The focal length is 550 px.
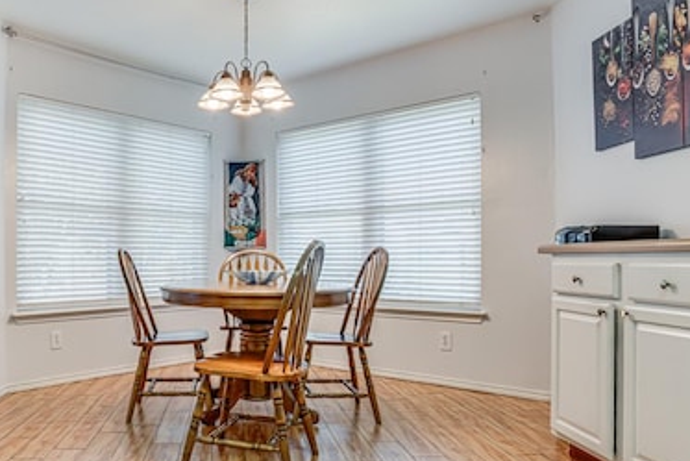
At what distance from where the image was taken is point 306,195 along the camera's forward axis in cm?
473

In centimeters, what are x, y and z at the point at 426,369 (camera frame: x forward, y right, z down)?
(408, 56, 101)

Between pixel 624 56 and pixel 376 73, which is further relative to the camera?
pixel 376 73

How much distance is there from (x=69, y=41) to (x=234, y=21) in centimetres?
124

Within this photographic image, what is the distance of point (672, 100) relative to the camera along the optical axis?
9.11 feet

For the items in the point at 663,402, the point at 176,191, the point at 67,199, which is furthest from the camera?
the point at 176,191

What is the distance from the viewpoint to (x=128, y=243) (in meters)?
4.19

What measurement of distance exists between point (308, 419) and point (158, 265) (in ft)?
7.96

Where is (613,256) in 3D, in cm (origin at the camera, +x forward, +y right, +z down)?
(223, 96, 10)

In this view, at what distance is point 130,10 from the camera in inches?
130

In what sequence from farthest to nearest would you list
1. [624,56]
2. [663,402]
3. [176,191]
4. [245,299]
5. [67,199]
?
[176,191], [67,199], [624,56], [245,299], [663,402]

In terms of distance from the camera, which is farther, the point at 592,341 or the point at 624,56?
the point at 624,56

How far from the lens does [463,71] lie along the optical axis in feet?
13.4

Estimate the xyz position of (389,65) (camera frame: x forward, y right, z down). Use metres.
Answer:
(4.38, 0.30, -1.24)

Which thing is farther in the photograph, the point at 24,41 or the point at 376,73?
the point at 376,73

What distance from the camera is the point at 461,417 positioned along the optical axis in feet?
10.5

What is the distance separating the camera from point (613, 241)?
2.32 metres

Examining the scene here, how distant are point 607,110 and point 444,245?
1.34 metres

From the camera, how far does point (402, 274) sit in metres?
4.28

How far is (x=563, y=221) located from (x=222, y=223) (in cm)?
267

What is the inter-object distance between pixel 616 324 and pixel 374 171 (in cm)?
250

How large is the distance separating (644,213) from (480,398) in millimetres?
1474

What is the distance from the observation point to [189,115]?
464cm
